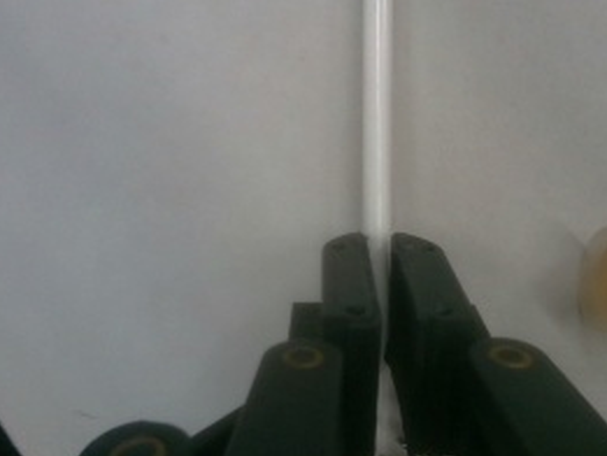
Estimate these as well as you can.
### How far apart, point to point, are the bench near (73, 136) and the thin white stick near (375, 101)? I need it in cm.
about 7.5 cm

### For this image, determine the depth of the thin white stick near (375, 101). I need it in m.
about 0.118 m

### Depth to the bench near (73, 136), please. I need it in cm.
about 12.8 cm

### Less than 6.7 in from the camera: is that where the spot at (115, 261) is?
yes

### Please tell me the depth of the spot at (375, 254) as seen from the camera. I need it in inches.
about 4.2 in

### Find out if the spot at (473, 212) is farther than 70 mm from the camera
yes

